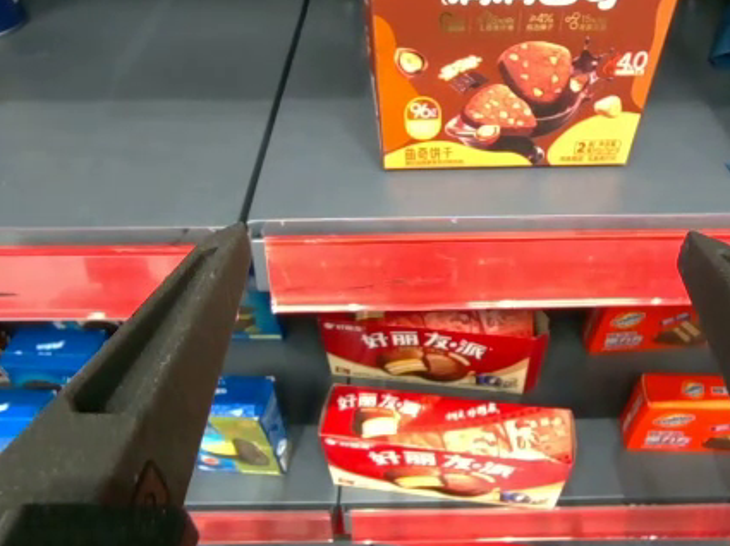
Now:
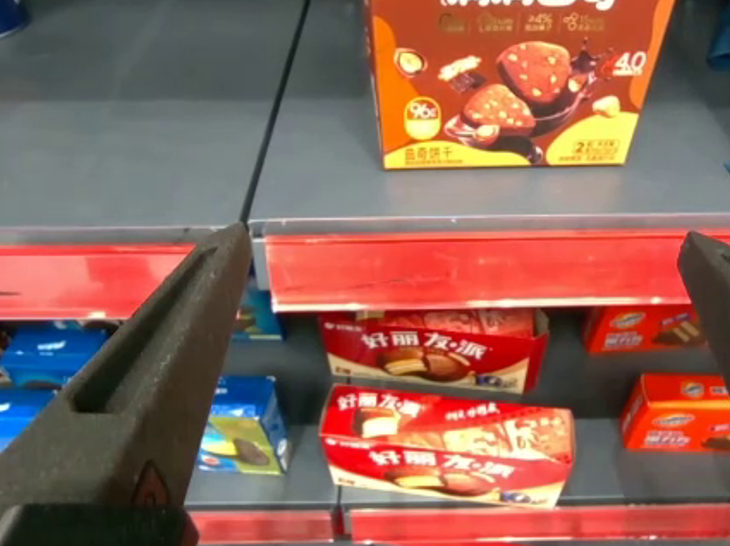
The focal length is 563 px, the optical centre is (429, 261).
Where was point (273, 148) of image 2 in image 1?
[273, 148]
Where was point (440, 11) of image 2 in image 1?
[441, 10]
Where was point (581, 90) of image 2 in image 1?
[582, 90]
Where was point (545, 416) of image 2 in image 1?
[545, 416]
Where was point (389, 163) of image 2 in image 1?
[389, 164]
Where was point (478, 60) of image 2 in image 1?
[479, 60]
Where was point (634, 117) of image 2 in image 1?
[636, 117]
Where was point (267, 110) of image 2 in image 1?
[266, 110]
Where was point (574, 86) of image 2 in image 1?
[575, 86]
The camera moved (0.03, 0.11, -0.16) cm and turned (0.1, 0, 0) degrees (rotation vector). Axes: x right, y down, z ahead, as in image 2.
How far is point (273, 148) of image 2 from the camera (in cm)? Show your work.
In image 1: (273, 148)
Lens distortion: small
Without the rotation = (273, 148) rotated by (-0.1, 0, 0) degrees = (273, 149)
Parallax in y = 149 − 148 = 1 px, too small to triangulate
Depth ≈ 33.1 cm
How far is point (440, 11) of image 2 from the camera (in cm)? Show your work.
In image 1: (441, 10)
Lens distortion: small
Without the rotation = (441, 10) rotated by (-0.1, 0, 0) degrees = (441, 11)
Parallax in x = 441 − 440 = 1 px, too small to triangulate
Depth ≈ 24.6 cm
